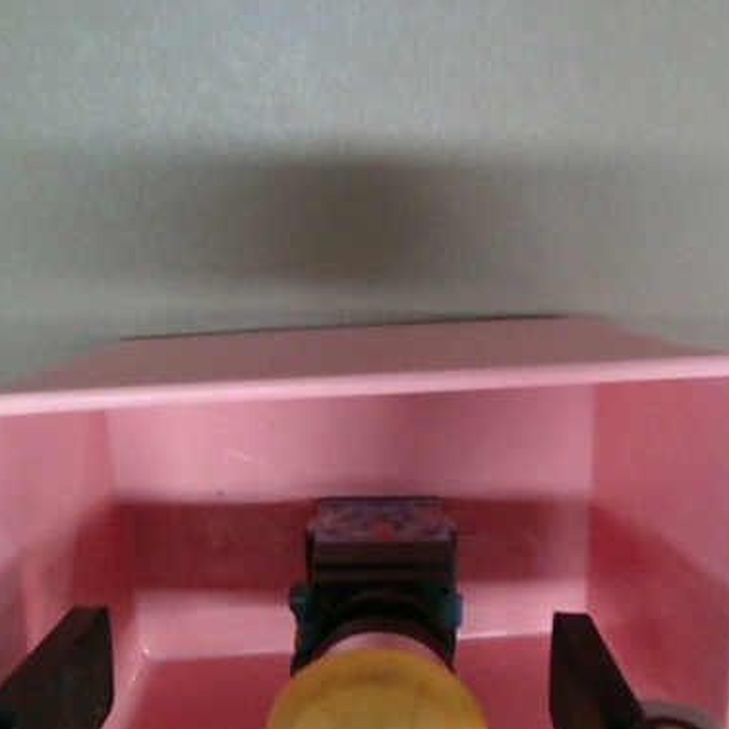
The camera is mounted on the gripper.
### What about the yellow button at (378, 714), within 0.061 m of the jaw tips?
Yes.

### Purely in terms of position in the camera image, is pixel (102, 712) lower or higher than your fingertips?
Lower.

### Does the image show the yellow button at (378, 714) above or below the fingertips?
Below.

